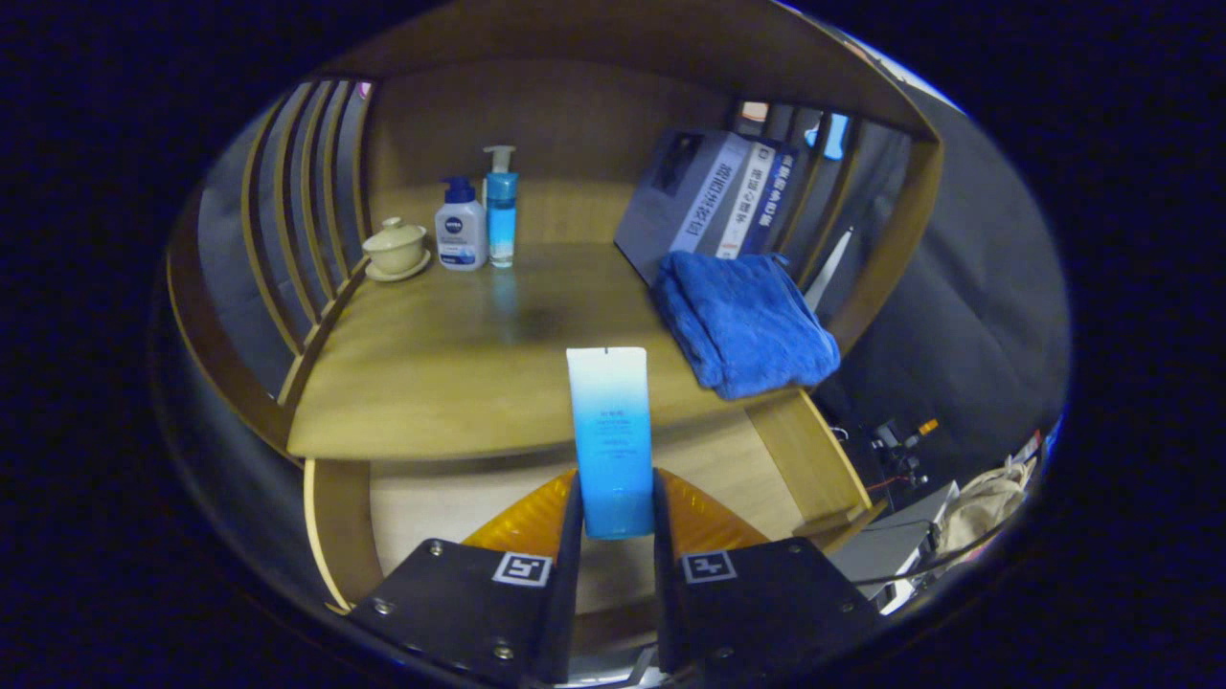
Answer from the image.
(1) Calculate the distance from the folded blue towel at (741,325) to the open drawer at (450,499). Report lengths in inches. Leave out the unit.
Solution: 13.7
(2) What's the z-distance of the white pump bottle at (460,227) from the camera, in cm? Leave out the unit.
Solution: 30.1
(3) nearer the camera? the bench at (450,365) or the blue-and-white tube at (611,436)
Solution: blue-and-white tube
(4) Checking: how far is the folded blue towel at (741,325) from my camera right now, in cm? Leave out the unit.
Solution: 26.1
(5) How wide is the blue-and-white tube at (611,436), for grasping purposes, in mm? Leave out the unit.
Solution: 32
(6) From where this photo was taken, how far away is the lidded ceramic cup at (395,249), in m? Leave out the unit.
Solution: 0.273
